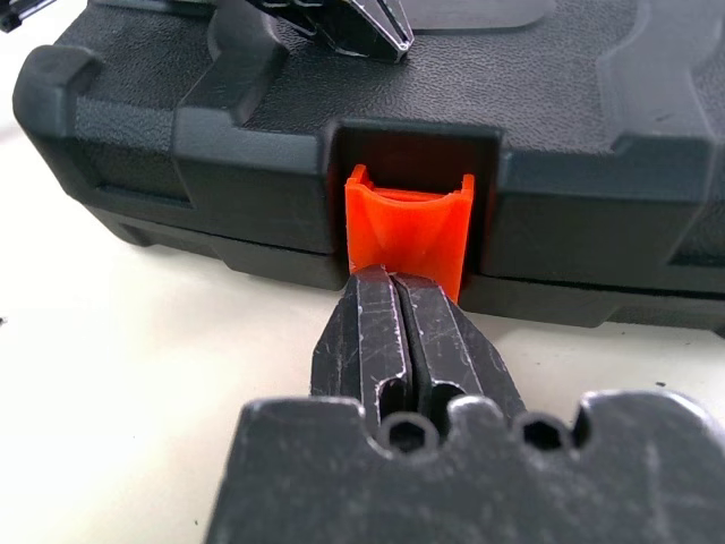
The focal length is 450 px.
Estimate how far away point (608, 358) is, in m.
0.122
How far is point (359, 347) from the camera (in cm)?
6.6
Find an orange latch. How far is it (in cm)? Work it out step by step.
Location: (408, 232)
Opposite edges: (345, 228), (468, 239)
Span in pixels = sqrt((468 - 345)^2 + (239 - 228)^2) = 123 px
Actual span ≈ 2.8 cm
Distance from the camera = focal length * actual span / span in pixels = 450 * 2.8 / 123 = 10.2 cm
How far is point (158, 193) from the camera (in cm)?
12.0
